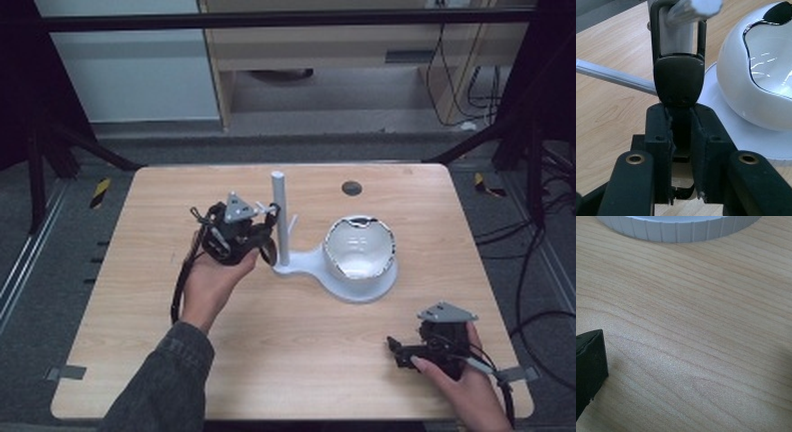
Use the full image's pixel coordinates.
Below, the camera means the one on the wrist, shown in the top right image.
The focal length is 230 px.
pixel (624, 58) observed depth (meters): 0.35
pixel (677, 64) depth value (meters): 0.10
measured depth of pixel (625, 45) (meters): 0.37
pixel (592, 93) range from camera (meters): 0.31
pixel (607, 166) depth value (meters): 0.25
sensor-to-pixel (583, 137) distance (meters): 0.27
depth of pixel (722, 135) (meters): 0.09
